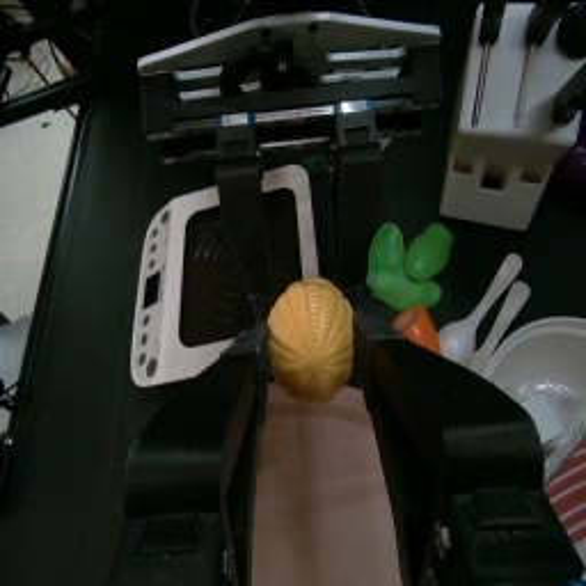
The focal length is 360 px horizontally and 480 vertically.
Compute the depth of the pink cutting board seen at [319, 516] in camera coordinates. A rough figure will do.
The depth is 26 cm.

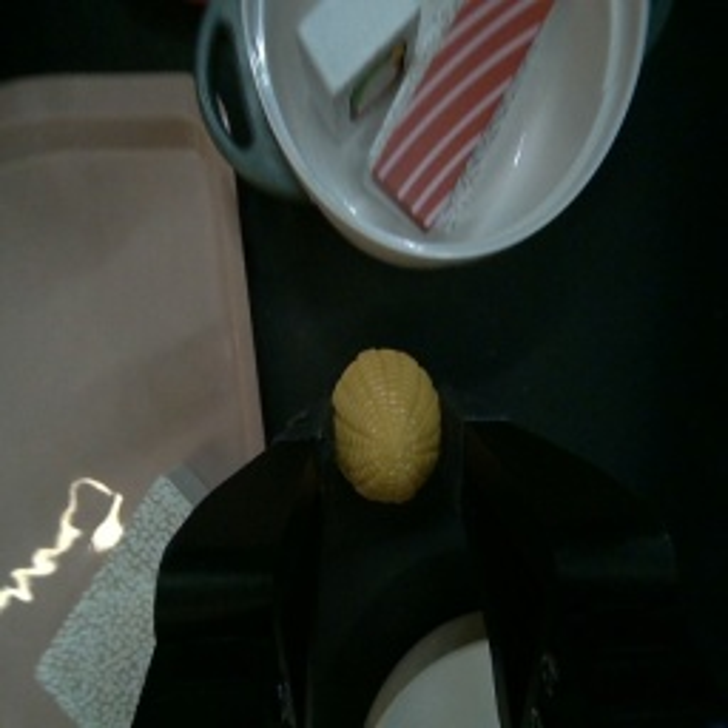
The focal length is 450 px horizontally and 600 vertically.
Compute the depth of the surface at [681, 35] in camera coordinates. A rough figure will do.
The depth is 19 cm.

